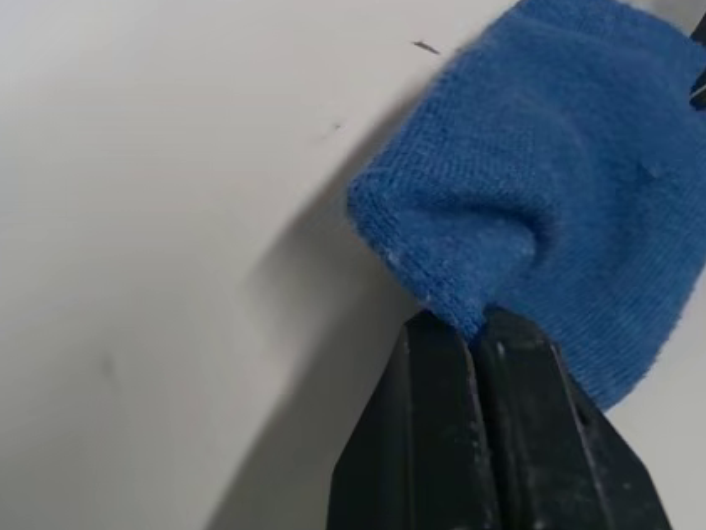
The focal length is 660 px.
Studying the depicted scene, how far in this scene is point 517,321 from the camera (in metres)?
0.083

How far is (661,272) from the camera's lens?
123 millimetres

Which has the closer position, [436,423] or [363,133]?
[436,423]

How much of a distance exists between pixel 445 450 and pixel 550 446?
0.034 feet

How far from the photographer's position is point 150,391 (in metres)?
0.089

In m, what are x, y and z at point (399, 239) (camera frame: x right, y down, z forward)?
(0.006, -0.004, 0.091)

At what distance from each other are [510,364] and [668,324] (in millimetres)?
63

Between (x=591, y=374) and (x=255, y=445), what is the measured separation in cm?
5.6

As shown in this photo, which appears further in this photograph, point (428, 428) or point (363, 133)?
point (363, 133)

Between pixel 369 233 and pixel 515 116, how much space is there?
0.135 ft

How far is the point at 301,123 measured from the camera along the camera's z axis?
0.125 m

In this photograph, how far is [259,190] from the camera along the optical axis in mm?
112

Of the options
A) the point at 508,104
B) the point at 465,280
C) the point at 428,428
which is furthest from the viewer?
the point at 508,104

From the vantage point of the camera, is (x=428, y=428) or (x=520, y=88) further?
(x=520, y=88)

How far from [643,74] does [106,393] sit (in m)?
0.133

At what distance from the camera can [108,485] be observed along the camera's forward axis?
0.266ft

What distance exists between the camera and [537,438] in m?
0.064

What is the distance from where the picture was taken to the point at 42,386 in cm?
8.4

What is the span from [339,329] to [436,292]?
2.3 centimetres

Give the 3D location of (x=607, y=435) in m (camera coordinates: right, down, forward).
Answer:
(0.026, 0.017, 0.067)

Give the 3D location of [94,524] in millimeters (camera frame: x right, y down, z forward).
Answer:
(-30, 30, 79)

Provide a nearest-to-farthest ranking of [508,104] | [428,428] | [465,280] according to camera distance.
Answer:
[428,428] < [465,280] < [508,104]

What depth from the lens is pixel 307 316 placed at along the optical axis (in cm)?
10.3
